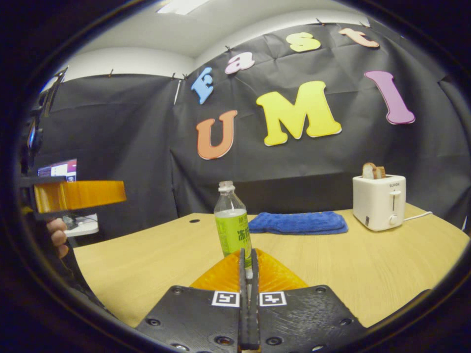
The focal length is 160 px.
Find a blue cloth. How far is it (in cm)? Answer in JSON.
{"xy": [314, 223], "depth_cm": 44.4}
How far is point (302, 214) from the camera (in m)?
0.554
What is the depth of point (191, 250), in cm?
38.7
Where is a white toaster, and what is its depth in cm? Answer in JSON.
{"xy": [378, 192], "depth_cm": 29.7}
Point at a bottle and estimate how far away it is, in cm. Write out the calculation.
Position in the image: (229, 211)
Opposite edges: (216, 228), (247, 222)
Size in pixels = √((247 - 216)² + (228 - 222)²) = 32 px
True size ≈ 5.4 cm
Depth = focal length · true size / size in pixels = 160 · 5.4 / 32 = 27.0 cm
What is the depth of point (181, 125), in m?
1.099
